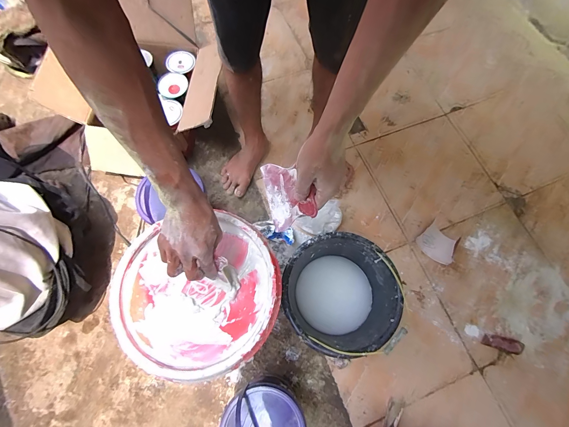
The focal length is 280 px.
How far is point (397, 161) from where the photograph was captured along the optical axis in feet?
3.383

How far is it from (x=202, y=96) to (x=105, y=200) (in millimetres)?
482

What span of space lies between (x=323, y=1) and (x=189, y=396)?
1.004 meters

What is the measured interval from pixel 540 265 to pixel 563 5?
1.199m

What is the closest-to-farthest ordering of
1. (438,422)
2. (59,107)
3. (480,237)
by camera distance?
(438,422), (59,107), (480,237)

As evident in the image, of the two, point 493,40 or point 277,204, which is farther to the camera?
point 493,40

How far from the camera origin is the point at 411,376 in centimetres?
77.9

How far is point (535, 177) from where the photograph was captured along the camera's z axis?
1.025 m

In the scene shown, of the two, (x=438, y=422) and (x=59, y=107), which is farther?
(x=59, y=107)

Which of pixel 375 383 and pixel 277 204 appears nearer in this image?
pixel 277 204

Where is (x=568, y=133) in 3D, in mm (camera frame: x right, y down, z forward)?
(1097, -309, 1083)

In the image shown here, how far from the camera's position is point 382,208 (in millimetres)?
959

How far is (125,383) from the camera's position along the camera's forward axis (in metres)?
0.782

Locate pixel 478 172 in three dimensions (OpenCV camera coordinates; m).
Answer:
(0.704, -0.148, 1.018)

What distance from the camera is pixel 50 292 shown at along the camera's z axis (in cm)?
68.7

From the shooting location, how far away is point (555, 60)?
1211 millimetres

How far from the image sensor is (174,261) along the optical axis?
0.439 meters

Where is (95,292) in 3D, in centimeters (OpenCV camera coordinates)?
(-56.9, 23.8, 84.6)

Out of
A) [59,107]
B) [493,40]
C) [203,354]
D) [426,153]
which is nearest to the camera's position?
[203,354]

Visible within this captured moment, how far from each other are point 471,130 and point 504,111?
171 mm

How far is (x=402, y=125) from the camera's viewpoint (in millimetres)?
1091

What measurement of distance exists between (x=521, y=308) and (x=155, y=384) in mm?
1106

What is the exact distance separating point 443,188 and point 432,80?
51.1 cm
